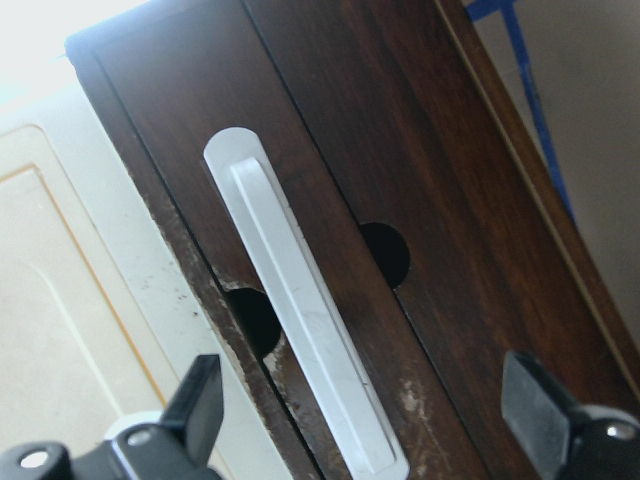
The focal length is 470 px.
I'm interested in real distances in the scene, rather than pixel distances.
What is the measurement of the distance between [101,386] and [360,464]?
0.14 m

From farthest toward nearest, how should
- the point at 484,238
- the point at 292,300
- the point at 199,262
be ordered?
the point at 484,238
the point at 199,262
the point at 292,300

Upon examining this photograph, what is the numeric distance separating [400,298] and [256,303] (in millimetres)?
77

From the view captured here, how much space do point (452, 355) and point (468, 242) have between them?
0.207ft

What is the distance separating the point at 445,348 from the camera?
25.7 centimetres

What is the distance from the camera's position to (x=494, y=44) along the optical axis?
257mm

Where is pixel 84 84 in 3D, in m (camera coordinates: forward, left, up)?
(0.237, 0.124, 0.078)

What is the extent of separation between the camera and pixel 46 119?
0.787 feet

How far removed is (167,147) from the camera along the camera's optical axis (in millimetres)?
242

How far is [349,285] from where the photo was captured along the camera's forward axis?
251 mm

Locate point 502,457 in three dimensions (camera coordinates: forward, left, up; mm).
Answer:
(259, -97, -122)

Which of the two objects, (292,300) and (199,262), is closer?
(292,300)

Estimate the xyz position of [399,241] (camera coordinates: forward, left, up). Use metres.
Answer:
(0.256, -0.039, -0.002)

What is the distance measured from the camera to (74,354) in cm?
23.9

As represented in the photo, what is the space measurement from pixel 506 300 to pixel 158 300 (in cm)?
18.9

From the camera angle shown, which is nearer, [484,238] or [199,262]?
[199,262]

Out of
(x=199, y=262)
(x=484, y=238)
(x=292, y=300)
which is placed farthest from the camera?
(x=484, y=238)

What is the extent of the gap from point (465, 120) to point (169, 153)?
0.531 ft

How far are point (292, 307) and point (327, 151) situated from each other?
88 millimetres

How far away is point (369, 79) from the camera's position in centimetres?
25.6

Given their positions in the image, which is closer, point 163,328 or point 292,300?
point 292,300

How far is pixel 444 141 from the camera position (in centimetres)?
26.1

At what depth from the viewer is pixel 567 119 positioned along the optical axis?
0.780 feet
